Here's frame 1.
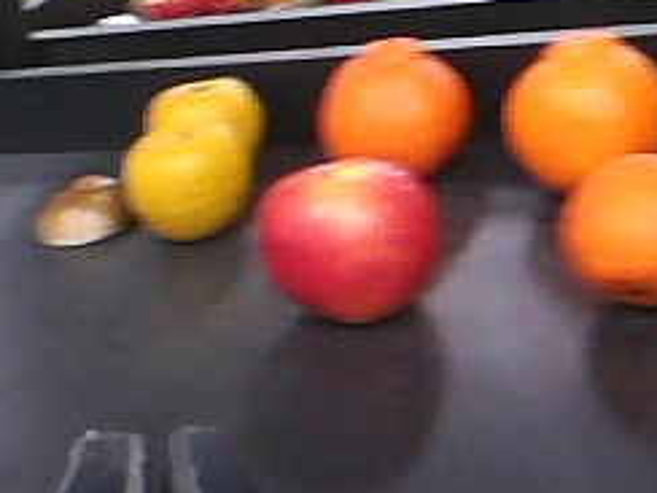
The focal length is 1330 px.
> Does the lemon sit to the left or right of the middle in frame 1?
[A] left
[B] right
[A]
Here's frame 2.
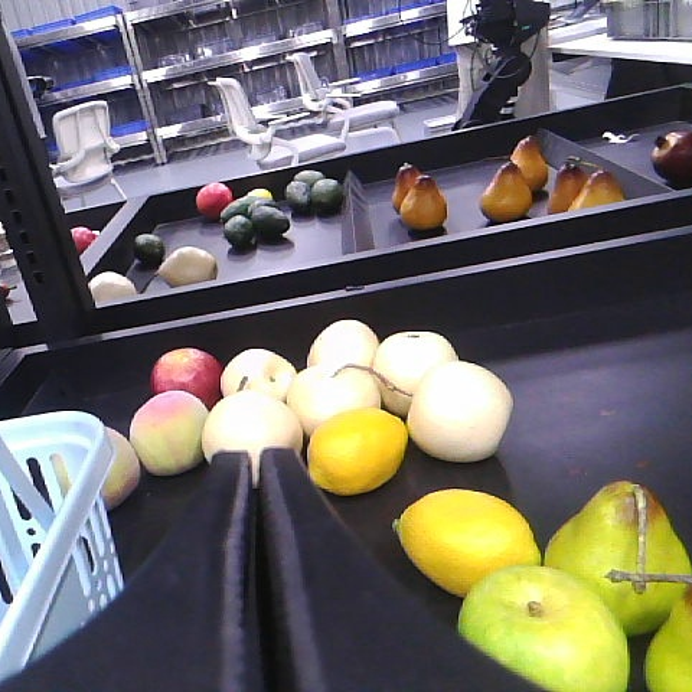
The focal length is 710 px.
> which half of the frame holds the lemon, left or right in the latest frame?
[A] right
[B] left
[A]
